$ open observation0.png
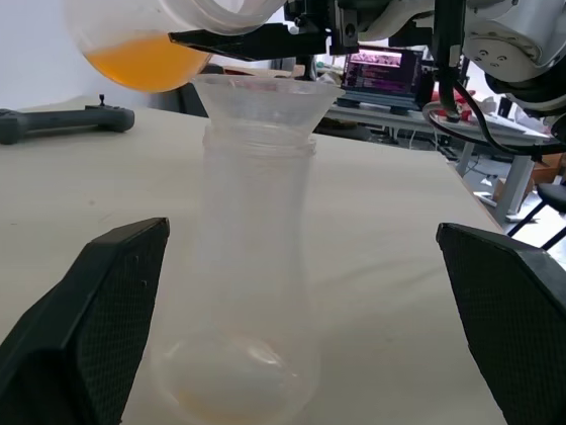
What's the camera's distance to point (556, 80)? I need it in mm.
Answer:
281 millimetres.
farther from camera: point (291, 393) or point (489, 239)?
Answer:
Point (291, 393).
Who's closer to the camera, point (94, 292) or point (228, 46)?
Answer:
Point (94, 292).
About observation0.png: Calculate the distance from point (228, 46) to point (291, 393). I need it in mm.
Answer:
178 millimetres.
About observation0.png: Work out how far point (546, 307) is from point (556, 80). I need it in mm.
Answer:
285 millimetres.
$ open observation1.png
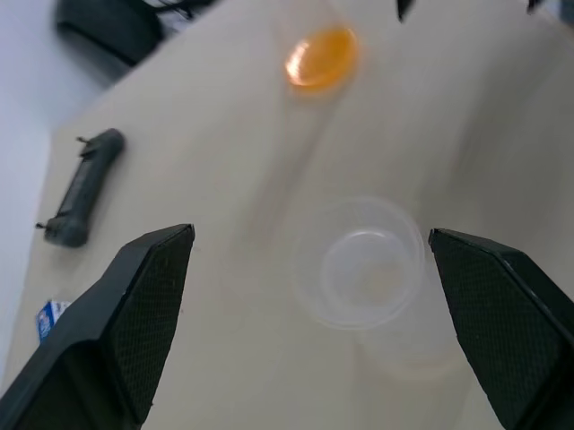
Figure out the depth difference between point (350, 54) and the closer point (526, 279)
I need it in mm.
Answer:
354 millimetres.
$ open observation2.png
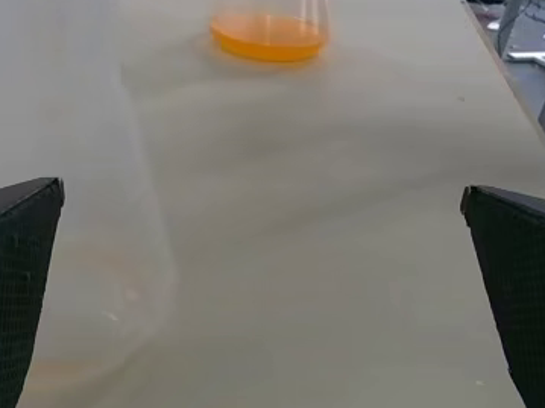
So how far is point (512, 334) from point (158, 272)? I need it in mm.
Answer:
167 millimetres.
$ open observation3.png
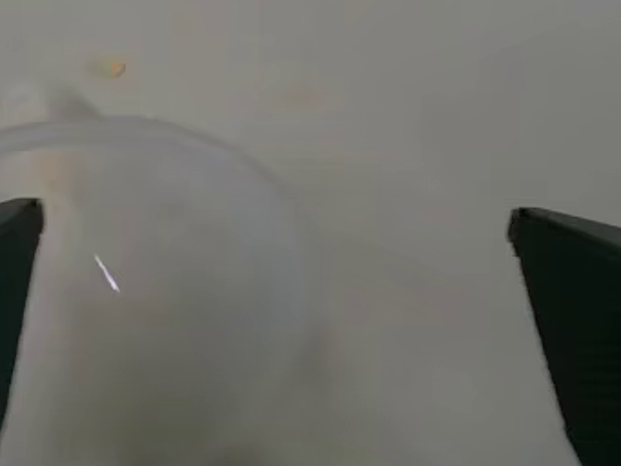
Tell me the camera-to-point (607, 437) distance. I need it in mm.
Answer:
83 millimetres.
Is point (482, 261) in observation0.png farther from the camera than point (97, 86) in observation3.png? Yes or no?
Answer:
No.
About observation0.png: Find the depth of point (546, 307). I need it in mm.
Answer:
64 millimetres.
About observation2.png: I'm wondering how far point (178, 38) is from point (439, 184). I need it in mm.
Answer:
260 millimetres.
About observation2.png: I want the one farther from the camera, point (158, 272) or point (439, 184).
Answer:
Point (439, 184).
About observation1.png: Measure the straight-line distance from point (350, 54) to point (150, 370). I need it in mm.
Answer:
429 millimetres.
